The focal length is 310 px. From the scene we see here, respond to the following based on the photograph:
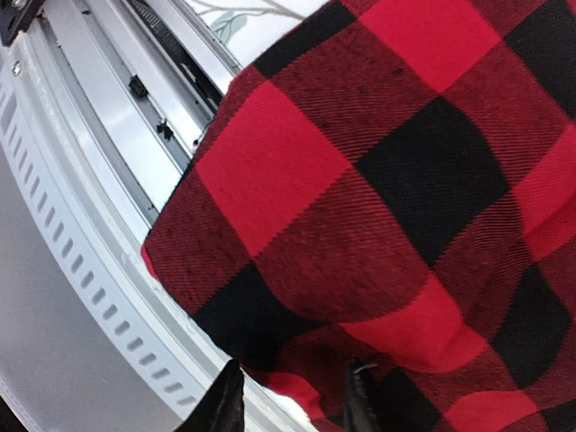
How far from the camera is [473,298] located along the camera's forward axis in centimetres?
8.7

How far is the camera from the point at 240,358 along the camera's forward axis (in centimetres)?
10.0

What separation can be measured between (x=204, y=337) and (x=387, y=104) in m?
0.12

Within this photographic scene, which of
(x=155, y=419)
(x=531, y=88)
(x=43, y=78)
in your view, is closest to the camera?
(x=531, y=88)

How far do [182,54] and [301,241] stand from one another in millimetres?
91

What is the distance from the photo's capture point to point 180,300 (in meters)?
0.10

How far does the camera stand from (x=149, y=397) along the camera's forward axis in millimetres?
152

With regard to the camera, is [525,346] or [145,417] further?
[145,417]

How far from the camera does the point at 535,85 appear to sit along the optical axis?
0.08 meters

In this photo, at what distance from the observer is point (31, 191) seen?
14.1cm

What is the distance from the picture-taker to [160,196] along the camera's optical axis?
0.402 feet

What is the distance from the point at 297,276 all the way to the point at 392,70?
69 millimetres

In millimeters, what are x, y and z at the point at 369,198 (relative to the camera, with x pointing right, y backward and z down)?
(21, -80, -4)

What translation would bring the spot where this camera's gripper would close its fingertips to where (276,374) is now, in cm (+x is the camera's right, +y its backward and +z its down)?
(-0.6, -1.3, 0.9)

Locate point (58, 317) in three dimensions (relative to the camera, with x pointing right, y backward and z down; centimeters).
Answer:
(-15.5, -15.8, 6.9)

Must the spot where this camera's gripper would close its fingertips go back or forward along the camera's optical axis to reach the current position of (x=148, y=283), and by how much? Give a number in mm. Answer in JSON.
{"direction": "forward", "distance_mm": 38}

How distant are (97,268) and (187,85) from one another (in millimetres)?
103

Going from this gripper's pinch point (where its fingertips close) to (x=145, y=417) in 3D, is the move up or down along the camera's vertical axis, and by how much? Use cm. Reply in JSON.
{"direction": "down", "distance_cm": 8.4}

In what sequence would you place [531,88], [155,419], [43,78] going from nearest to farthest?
[531,88] → [43,78] → [155,419]

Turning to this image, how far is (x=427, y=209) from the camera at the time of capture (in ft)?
0.26

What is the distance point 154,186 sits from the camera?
4.81 inches

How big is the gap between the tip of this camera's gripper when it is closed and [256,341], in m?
0.02

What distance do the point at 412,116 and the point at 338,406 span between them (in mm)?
107

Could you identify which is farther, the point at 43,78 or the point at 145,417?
the point at 145,417

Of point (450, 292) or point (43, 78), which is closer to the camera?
point (450, 292)

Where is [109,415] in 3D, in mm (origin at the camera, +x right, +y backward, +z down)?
(-139, -173, 154)
